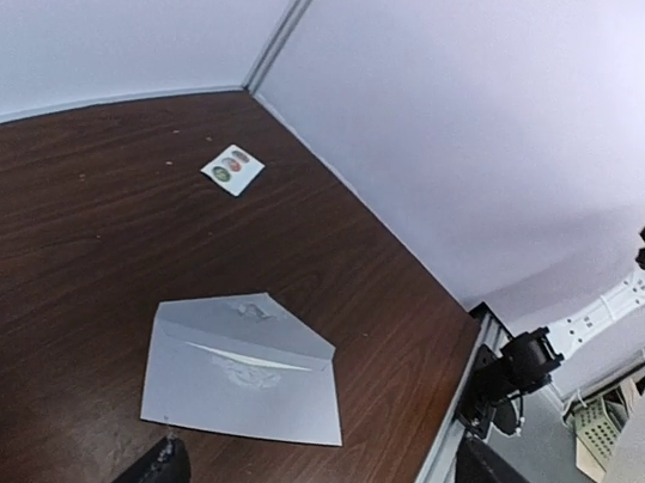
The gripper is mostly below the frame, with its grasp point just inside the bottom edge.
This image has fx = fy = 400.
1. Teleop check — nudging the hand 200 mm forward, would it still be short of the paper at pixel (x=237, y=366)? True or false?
True.
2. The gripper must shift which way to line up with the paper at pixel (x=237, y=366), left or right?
Left.
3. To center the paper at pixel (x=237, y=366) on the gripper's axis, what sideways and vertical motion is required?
Left 89 mm and down 192 mm.
